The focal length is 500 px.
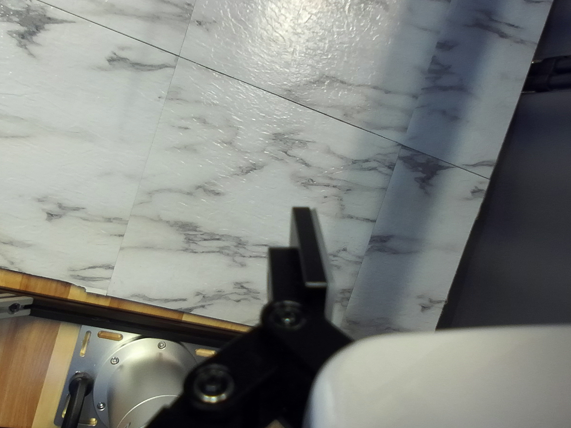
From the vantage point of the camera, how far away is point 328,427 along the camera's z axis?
0.07m

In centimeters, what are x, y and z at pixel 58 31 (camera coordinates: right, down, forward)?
(-22.8, -18.4, 48.2)

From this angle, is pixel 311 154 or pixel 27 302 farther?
pixel 311 154

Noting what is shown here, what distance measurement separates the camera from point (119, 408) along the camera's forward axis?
1.584 ft

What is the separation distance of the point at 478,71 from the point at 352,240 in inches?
11.09

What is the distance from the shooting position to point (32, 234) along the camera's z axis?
1.650 feet

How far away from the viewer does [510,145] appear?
0.73 meters

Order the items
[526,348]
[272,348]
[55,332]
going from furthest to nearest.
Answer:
[55,332], [272,348], [526,348]

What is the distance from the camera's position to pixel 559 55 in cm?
70.1

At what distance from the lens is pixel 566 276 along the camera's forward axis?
63.9 centimetres

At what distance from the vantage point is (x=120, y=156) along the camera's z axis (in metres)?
0.53

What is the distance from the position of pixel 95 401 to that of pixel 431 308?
46.5 centimetres

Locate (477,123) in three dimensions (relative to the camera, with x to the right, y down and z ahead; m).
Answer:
(0.259, -0.123, 0.700)

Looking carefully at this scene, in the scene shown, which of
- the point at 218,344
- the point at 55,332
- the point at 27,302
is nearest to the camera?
the point at 27,302

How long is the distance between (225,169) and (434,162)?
290mm

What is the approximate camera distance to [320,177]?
2.041ft

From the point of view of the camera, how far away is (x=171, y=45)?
1.730ft

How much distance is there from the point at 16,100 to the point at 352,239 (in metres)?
0.42

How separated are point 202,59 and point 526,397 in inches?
20.69

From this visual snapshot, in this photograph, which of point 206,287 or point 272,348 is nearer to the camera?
point 272,348

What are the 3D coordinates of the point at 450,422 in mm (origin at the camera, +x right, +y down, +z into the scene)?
(22, 28, 68)
